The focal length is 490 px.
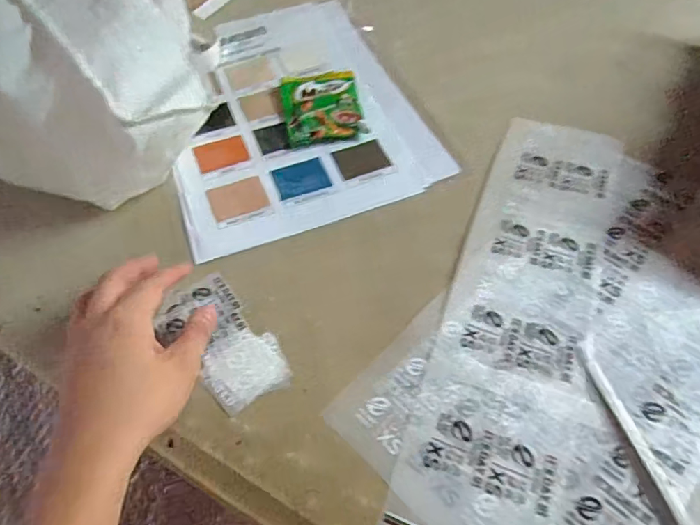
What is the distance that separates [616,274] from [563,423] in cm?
13.5

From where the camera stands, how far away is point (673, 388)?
34.0 centimetres

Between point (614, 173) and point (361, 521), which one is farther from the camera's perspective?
point (614, 173)

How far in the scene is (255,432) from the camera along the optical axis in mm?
338

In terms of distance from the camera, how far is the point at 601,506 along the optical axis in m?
0.303

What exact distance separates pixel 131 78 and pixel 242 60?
24.6cm

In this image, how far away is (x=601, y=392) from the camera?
13.45 inches

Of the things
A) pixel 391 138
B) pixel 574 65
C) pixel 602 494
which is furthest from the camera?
pixel 574 65

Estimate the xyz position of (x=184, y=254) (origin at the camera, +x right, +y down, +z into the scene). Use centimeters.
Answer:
(-14.2, -0.7, 42.4)

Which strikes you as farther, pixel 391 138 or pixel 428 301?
pixel 391 138

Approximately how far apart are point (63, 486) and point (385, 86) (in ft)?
1.508

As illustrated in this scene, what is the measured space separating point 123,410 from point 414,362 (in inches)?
7.61

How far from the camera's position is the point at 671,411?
33.1cm

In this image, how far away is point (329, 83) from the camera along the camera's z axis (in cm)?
53.8

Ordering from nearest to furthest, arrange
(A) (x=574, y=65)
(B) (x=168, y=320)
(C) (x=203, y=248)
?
(B) (x=168, y=320)
(C) (x=203, y=248)
(A) (x=574, y=65)

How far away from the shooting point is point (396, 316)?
38.6 cm

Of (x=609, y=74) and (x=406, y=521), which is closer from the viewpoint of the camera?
(x=406, y=521)

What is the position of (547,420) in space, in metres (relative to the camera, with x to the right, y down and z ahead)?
(0.132, 0.105, 0.334)

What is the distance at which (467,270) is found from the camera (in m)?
0.404

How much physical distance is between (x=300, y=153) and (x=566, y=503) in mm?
363

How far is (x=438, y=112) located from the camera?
1.724 ft

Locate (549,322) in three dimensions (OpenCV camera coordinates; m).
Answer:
(0.150, 0.044, 0.374)

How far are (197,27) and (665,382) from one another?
23.60 inches
